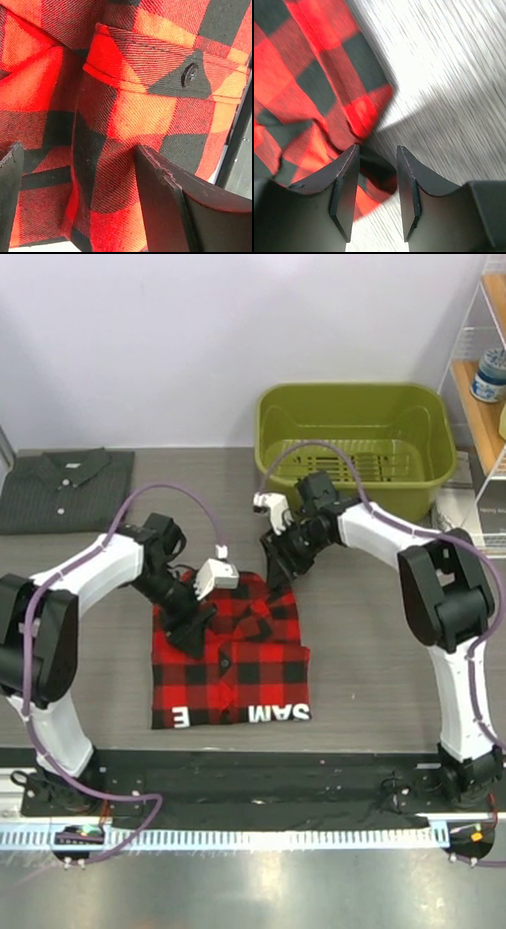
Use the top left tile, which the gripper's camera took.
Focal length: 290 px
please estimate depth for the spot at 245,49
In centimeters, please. It's about 18.0cm away.
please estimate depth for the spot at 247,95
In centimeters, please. It's about 29.4cm away.
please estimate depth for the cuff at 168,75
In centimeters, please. It's about 14.1cm away.
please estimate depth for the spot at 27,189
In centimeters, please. It's about 18.6cm away.
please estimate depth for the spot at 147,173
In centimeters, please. It's about 12.3cm away.
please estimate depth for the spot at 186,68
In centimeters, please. It's about 14.6cm away.
